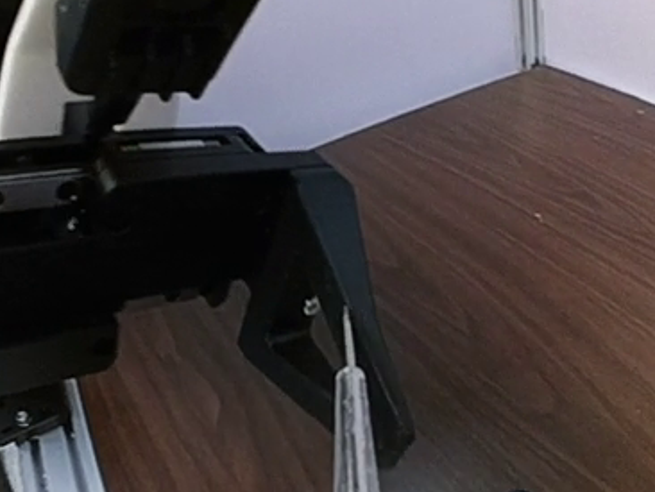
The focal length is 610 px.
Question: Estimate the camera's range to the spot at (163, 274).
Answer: 172 millimeters

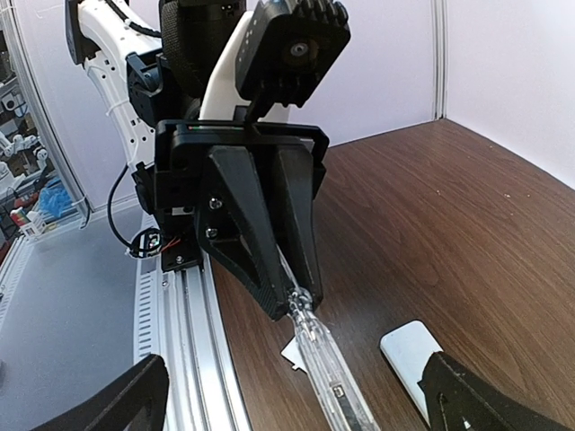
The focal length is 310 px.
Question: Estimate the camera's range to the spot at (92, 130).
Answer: 556 millimeters

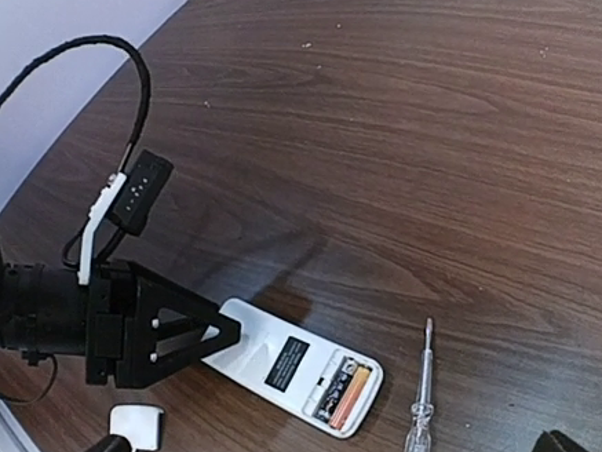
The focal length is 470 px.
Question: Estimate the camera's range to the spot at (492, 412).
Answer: 251 millimeters

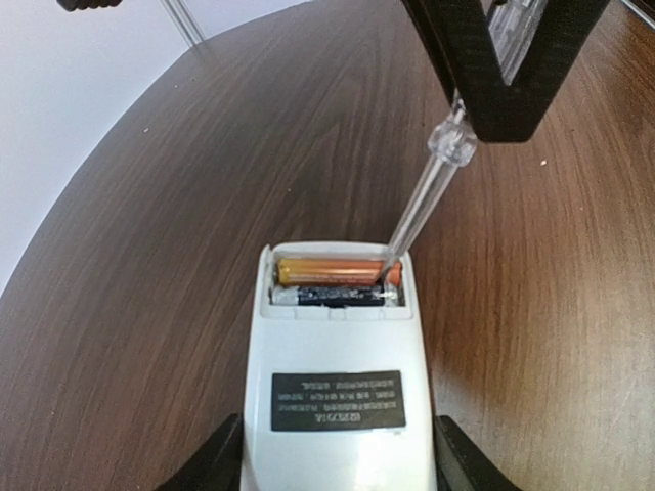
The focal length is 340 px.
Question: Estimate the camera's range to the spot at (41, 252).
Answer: 297 millimeters

